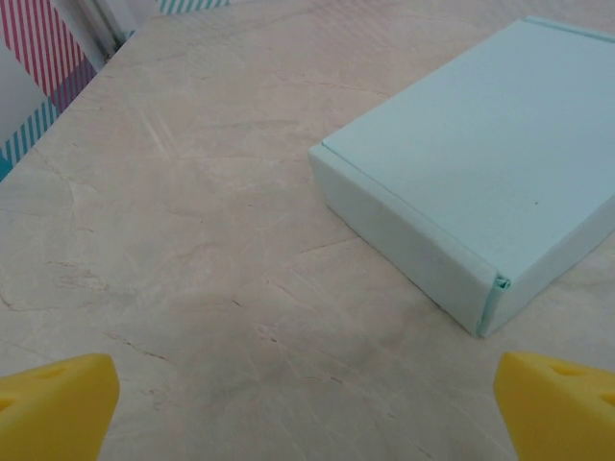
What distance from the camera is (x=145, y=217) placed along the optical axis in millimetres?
231

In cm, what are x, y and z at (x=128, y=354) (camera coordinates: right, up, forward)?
(-8.1, -5.8, 17.5)

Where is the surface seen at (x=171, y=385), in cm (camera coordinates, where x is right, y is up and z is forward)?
(-5.6, -6.6, 16.1)

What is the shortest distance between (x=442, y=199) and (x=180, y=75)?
0.945 feet

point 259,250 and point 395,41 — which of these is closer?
point 259,250

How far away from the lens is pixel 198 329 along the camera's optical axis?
175mm

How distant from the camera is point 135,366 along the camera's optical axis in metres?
0.170

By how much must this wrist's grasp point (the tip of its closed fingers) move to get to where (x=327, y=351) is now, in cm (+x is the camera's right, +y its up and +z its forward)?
(1.0, -1.5, 6.5)

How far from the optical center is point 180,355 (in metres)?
0.169

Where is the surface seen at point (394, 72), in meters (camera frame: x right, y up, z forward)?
(0.068, 0.117, 0.275)

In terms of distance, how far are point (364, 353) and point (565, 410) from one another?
0.290ft

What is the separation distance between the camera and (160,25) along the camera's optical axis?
0.428 meters

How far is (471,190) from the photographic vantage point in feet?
0.467

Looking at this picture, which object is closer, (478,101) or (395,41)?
(478,101)

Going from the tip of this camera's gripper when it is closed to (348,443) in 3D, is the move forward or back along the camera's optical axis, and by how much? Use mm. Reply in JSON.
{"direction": "forward", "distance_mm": 42}

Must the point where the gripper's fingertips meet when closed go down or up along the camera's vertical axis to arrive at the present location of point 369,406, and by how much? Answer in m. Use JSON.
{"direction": "down", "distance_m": 0.031}

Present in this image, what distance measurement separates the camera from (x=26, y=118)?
37.7cm

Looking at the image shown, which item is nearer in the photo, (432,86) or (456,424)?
(456,424)

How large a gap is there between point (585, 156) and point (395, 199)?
7.3cm

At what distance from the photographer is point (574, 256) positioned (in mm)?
149

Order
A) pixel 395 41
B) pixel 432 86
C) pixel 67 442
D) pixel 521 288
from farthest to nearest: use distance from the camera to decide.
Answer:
pixel 395 41, pixel 432 86, pixel 521 288, pixel 67 442

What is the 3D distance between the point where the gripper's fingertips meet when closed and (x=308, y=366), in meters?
0.066

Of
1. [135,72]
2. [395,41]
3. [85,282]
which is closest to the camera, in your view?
[85,282]

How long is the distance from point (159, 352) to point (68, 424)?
0.326 ft

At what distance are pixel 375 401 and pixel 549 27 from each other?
21.0cm

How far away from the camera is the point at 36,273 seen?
21.9 cm

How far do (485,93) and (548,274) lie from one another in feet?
0.288
